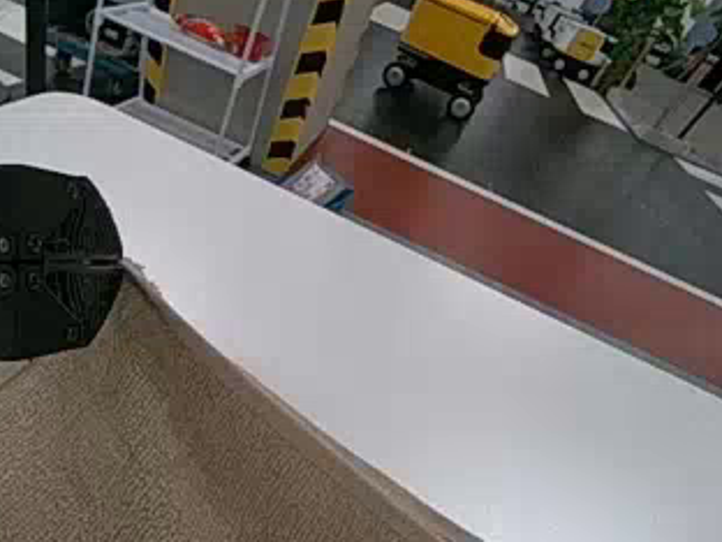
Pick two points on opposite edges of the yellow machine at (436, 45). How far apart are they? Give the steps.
True size ≈ 70.3 cm
Edge pixels: (404, 30), (494, 73)
Size in the image = √((494 - 404)² + (73 - 30)²) = 100 px
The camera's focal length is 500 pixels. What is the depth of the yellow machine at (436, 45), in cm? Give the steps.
Distance = focal length × true size / size in the image = 500 × 70.3 / 100 = 351.5 cm
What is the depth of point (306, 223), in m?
0.421
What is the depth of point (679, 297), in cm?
254.7
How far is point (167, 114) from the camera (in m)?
2.145
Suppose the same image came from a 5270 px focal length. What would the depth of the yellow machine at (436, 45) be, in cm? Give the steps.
Distance = focal length × true size / size in the image = 5270 × 70.3 / 100 = 3704.8 cm
